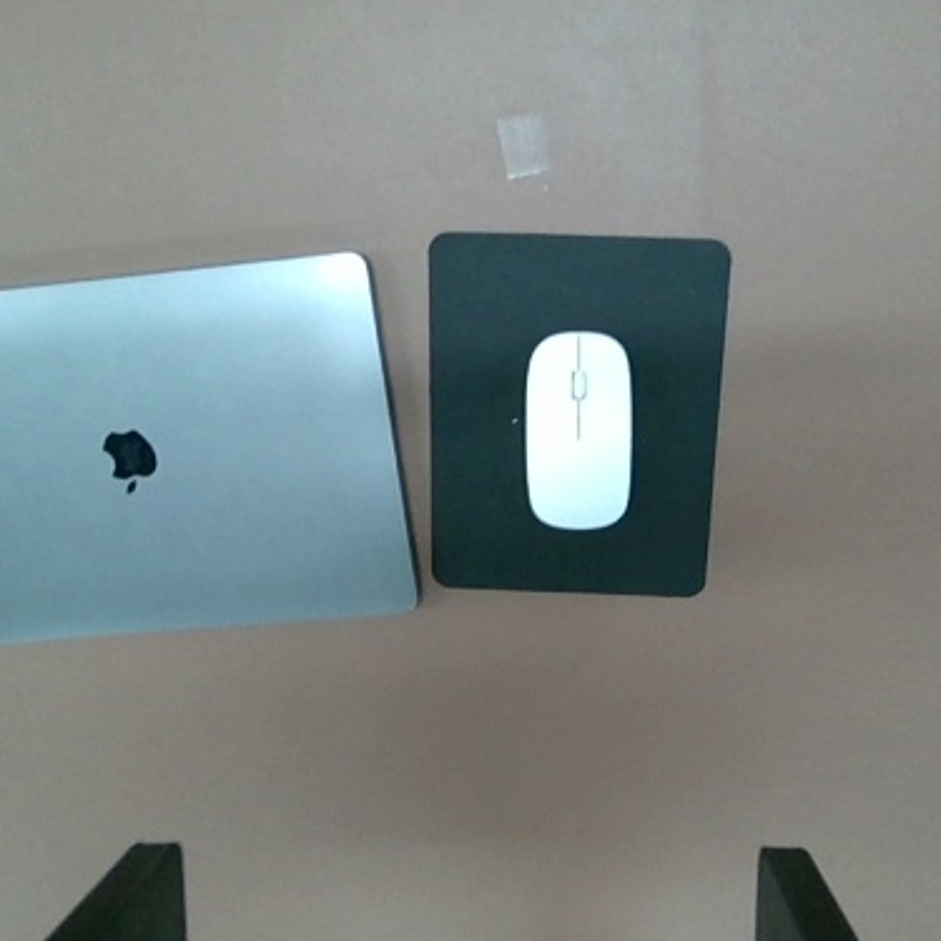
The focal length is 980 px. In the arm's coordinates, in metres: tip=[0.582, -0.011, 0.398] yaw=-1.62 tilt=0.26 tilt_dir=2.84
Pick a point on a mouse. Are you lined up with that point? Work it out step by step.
Mouse: at (580, 377)
Going straight down, the gripper lands at: (561, 376)
Gap right in the image ≈ 0.011 m
Gap up in the image ≈ 0.000 m
Image right, in the arm's axes = (cos(yaw), sin(yaw)) = (cos(-1.62), sin(-1.62)) = (-0.049, -0.999)
Image up, in the arm's axes = (-sin(yaw), cos(yaw)) = (0.999, -0.049)
Move = gap right × image right + gap up × image up = 0.011 × (-0.049, -0.999) + 0.000 × (0.999, -0.049) = (-0.001, -0.011) m
New position = tip + move = (0.582, -0.011) + (-0.001, -0.011) = (0.581, -0.022) m
Distance to move = √((-0.001)² + (-0.011)²) = 0.011 m
Lined up (within 0.02 m)? 0.011 < 0.02, so yes
